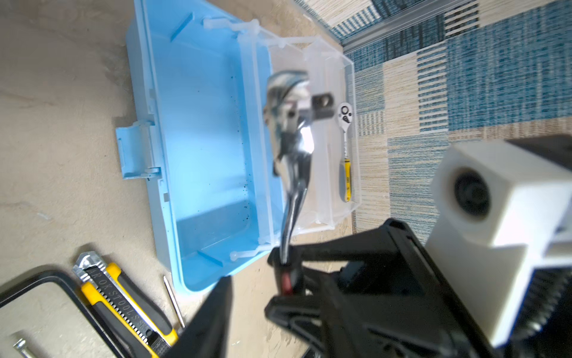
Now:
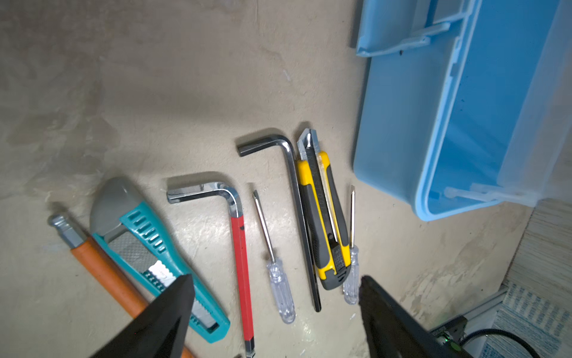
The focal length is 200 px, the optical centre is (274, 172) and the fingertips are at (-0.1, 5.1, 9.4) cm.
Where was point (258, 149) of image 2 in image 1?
[15, 296]
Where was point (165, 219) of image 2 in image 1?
out of view
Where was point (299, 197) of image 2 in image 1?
[92, 317]
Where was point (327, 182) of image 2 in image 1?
[122, 288]
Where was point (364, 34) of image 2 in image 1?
[125, 164]
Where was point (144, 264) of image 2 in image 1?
out of view
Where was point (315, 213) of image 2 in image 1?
[116, 323]
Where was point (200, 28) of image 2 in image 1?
out of view
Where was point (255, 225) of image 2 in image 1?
out of view
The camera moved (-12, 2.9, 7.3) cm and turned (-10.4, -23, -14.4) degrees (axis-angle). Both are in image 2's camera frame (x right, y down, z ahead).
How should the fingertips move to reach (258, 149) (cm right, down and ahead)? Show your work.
Same point in image 1: (15, 296)
Lens distortion: small
Corrected for the turn = (15, 296) rotated by (10.4, 23, 14.4) degrees = (159, 186)
Disparity in x = 159 - 258 = -99 px
Pixels from centre = 159 - 274 = -115 px
Depth = (focal length * move right - pixels from centre * move ahead) / disparity = (200 * (-12) - (-115) * 7.3) / (-99) = (-2400 - (-839.5)) / (-99) = -1560.5 / (-99) = 15.8 cm
Right of the camera = (x - centre x) * depth / focal length = (258 - 274) * 15.8 / 200 = -1.3 cm
Down from the camera = (y - centre y) * depth / focal length = (149 - 172) * 15.8 / 200 = -1.8 cm
Offset = (right, down, depth) - fingertips = (-1.3, -1.8, 15.8) - (-0.1, 5.1, 9.4) = (-1.2, -6.9, 6.4) cm
Between the fingers? no
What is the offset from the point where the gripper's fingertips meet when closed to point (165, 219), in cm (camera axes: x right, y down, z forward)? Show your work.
Same point in image 1: out of view, so can't triangulate
Estimated depth: about 14.7 cm
Right of the camera: about -8.0 cm
Down from the camera: about 3.2 cm
Offset = (right, down, depth) - fingertips = (-8.0, 3.2, 14.7) - (-0.1, 5.1, 9.4) = (-7.9, -1.9, 5.3) cm
Between the fingers? no
